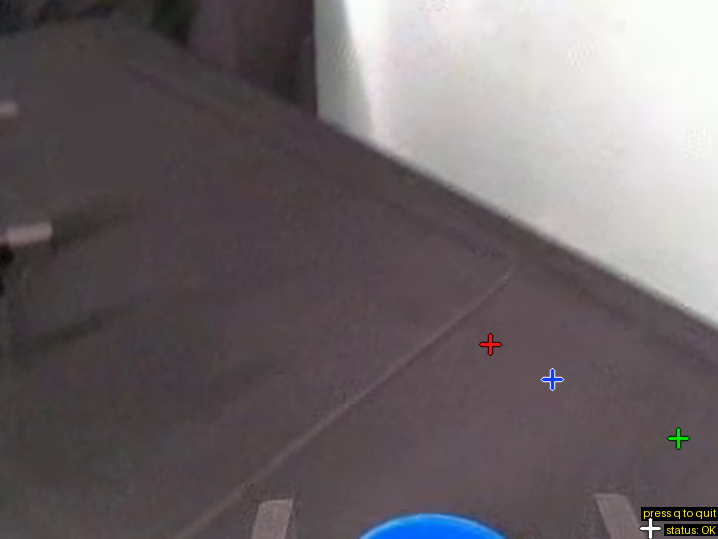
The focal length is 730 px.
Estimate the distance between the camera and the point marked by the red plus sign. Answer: 42.0 centimeters
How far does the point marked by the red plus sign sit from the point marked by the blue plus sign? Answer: 4.2 centimeters
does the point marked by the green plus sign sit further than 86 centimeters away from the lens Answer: No
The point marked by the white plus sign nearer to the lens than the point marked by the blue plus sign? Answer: Yes
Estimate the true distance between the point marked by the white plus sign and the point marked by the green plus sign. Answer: 5.9 centimeters
